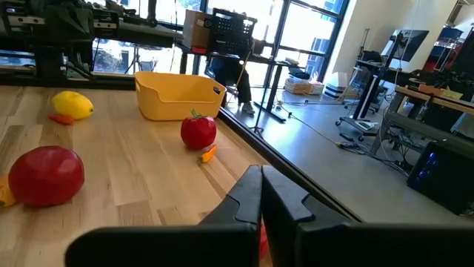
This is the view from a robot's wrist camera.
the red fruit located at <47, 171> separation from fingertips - 259 mm
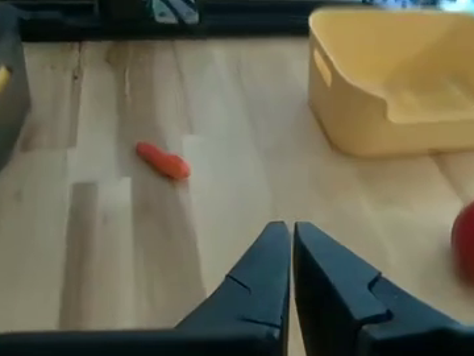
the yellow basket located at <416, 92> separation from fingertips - 404 mm
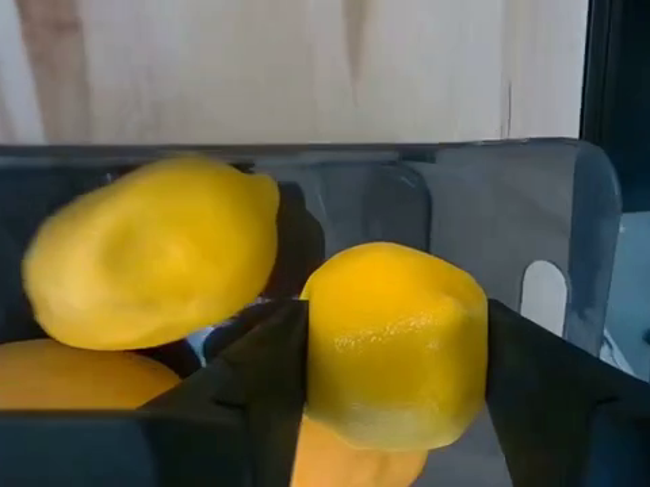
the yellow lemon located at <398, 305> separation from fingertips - 18 mm
